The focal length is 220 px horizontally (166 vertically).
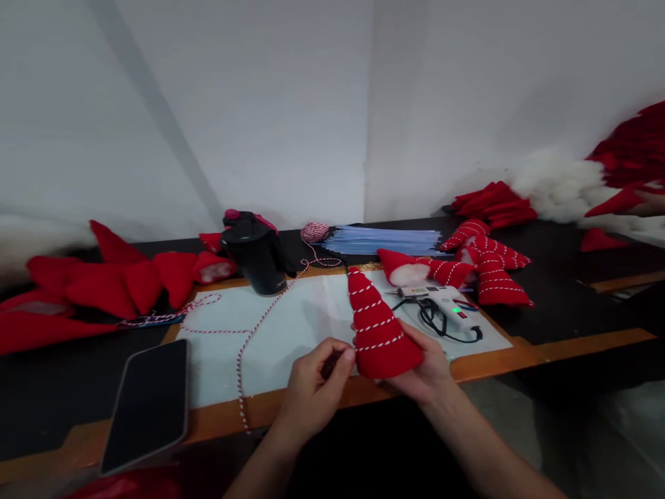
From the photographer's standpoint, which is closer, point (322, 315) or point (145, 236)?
point (322, 315)

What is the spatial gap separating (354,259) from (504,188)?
0.606 meters

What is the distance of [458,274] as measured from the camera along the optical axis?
421 mm

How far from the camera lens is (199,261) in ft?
1.663

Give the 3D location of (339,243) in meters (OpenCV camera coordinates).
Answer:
(0.020, -0.024, 0.626)

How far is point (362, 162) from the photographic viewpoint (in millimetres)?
605

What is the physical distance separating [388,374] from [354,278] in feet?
0.464

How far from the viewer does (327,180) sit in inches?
24.58

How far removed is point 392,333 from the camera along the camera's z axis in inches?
9.53

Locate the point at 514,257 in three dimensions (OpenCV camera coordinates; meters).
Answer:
(0.438, 0.025, 0.498)

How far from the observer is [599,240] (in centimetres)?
56.7

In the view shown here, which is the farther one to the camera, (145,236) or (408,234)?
(145,236)

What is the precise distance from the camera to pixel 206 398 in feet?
0.988

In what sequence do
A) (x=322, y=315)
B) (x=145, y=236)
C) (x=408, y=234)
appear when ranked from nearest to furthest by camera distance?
(x=322, y=315) < (x=408, y=234) < (x=145, y=236)

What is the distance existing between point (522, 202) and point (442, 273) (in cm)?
50.9

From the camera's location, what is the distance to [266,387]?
0.304 m

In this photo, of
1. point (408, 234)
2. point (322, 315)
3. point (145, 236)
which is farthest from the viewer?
point (145, 236)

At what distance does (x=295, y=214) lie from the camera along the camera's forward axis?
692mm

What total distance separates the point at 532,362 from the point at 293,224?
2.194 ft

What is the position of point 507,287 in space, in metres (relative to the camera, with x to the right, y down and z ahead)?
(0.325, 0.094, 0.386)

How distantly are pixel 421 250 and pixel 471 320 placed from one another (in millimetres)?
275

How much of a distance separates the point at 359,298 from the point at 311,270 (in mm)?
284

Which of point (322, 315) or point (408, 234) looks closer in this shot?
point (322, 315)
